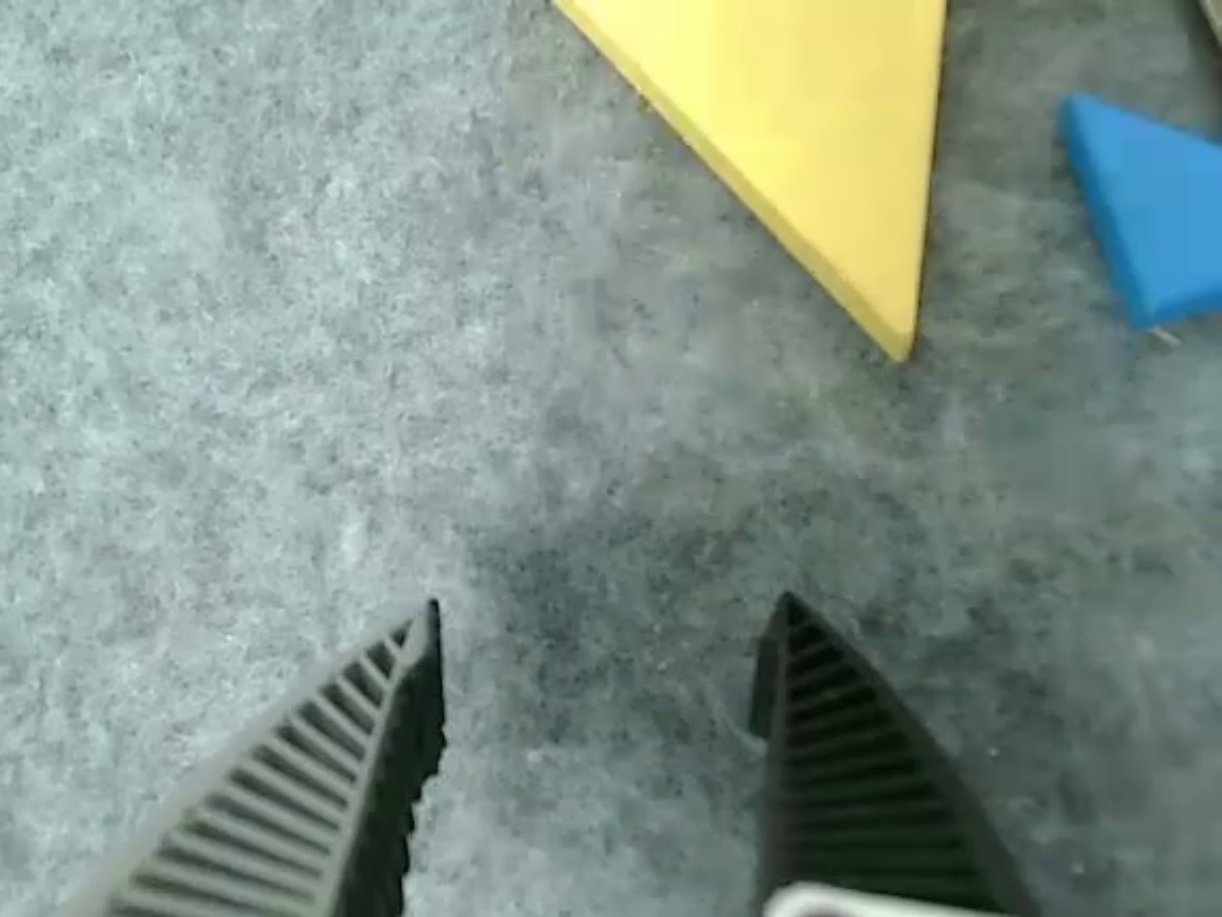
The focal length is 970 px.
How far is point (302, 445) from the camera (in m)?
0.15
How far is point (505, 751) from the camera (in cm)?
13.6
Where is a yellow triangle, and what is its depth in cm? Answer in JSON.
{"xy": [795, 105], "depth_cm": 13.1}
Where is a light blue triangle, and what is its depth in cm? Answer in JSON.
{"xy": [1148, 204], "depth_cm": 11.8}
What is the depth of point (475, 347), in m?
0.14
